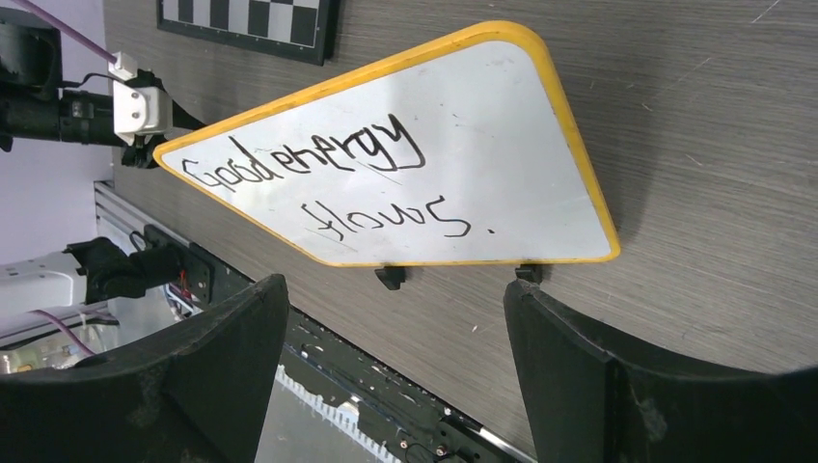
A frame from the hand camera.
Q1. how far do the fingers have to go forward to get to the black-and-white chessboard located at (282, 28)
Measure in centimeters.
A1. Around 36.5 cm.

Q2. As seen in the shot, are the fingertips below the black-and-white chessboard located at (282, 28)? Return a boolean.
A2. True.

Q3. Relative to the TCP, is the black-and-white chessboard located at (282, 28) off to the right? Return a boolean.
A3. False

